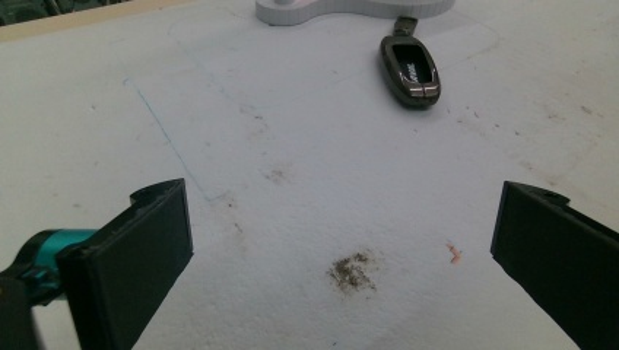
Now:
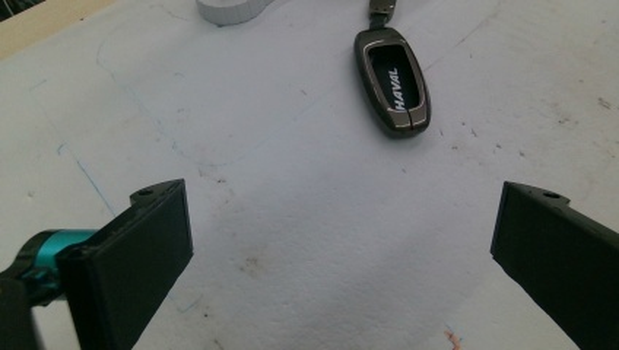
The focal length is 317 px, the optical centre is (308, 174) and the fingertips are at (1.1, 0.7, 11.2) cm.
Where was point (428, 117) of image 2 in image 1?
[438, 93]
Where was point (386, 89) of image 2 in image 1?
[404, 71]
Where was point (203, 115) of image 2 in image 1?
[249, 76]
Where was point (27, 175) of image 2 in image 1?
[93, 94]
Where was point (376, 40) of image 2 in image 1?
[398, 41]
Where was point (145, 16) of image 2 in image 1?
[211, 13]
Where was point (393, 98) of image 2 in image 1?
[410, 78]
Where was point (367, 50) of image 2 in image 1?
[391, 46]
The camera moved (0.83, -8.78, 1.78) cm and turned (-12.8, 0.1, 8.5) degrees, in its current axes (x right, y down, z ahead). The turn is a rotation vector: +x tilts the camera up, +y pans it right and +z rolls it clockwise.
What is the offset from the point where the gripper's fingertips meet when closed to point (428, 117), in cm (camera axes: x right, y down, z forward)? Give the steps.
Same point in image 1: (438, 93)
Lens distortion: small
With the camera's turn undone = (438, 93) rotated by (12.8, -0.1, -8.5) degrees = (430, -9)
Parallax in y = -9 − 117 = -126 px
Pixels from centre = -9 − 174 = -183 px
Depth = (focal length × move down − pixels from centre × move ahead) ÷ parallax = (317 × (-8.78) − (-183) × 1.78) ÷ (-126) = (-2783.26 − (-325.74)) ÷ (-126) = -2457.52 ÷ (-126) = 19.5 cm
Right of the camera = (x − centre x) × depth ÷ focal length = (428 − 308) × 19.5 ÷ 317 = 7.4 cm
Down from the camera = (y − centre y) × depth ÷ focal length = (117 − 174) × 19.5 ÷ 317 = -3.5 cm
Offset = (right, down, depth) − fingertips = (7.4, -3.5, 19.5) − (1.1, 0.7, 11.2) = (6.3, -4.2, 8.3) cm
Between the fingers? no
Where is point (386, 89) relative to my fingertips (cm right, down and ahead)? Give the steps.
Same point in image 1: (404, 71)
Lens distortion: small
With the camera's turn undone = (404, 71) rotated by (12.8, -0.1, -8.5) degrees = (390, -30)
Parallax in y = -30 − 89 = -119 px
Pixels from centre = -30 − 174 = -204 px
Depth = (focal length × move down − pixels from centre × move ahead) ÷ parallax = (317 × (-8.78) − (-204) × 1.78) ÷ (-119) = (-2783.26 − (-363.12)) ÷ (-119) = -2420.14 ÷ (-119) = 20.3 cm
Right of the camera = (x − centre x) × depth ÷ focal length = (386 − 308) × 20.3 ÷ 317 = 5.0 cm
Down from the camera = (y − centre y) × depth ÷ focal length = (89 − 174) × 20.3 ÷ 317 = -5.4 cm
Offset = (right, down, depth) − fingertips = (5.0, -5.4, 20.3) − (1.1, 0.7, 11.2) = (3.9, -6.1, 9.1) cm
Between the fingers? no
